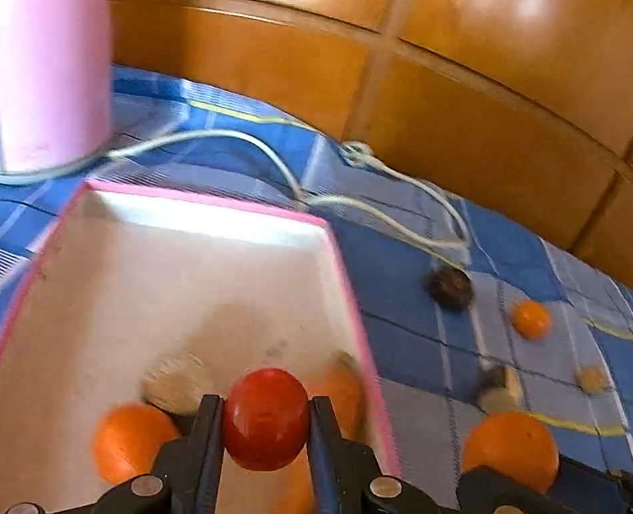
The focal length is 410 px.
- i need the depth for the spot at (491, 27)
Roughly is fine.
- Its depth is about 39 centimeters.
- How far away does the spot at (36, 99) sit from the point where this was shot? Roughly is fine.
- The spot at (36, 99) sits about 25 centimeters away.
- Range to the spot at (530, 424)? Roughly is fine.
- Depth: 13 centimeters.
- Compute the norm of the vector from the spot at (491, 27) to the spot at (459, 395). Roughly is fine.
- Looks like 40 centimeters.
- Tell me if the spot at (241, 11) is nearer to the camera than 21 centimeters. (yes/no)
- no
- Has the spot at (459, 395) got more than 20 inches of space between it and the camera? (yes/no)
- no
